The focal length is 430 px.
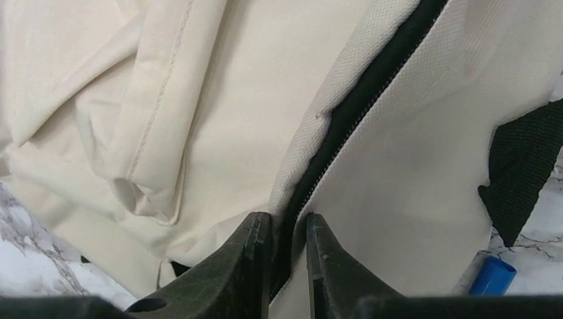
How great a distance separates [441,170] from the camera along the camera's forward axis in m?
0.18

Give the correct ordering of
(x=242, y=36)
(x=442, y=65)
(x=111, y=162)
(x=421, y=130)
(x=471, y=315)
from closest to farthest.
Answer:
(x=471, y=315) < (x=442, y=65) < (x=421, y=130) < (x=242, y=36) < (x=111, y=162)

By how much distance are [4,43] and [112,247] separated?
0.571ft

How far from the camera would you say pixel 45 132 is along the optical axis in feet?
1.08

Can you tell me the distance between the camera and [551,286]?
0.21 meters

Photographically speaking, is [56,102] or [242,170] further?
[56,102]

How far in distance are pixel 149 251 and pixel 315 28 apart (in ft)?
0.69

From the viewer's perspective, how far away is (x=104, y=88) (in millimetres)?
273

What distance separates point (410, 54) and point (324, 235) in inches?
2.22

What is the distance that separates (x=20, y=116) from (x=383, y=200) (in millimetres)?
287

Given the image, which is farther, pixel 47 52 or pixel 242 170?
pixel 47 52

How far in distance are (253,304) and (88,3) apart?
255mm

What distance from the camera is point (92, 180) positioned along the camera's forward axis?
32.1cm

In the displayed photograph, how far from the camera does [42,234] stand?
0.46m

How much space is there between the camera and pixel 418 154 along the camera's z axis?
0.17 metres

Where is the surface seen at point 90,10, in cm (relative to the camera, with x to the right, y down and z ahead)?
(-12.2, -9.6, 28.1)

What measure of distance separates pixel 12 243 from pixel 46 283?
0.07 metres

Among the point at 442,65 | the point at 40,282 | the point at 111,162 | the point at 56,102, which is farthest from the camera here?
the point at 40,282

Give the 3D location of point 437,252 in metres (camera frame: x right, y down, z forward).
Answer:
(0.075, 0.044, 0.200)

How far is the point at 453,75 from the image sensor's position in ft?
0.46

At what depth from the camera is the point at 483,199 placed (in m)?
0.20

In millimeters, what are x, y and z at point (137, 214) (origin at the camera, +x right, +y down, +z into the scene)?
(-96, 37, 290)

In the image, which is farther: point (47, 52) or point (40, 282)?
point (40, 282)
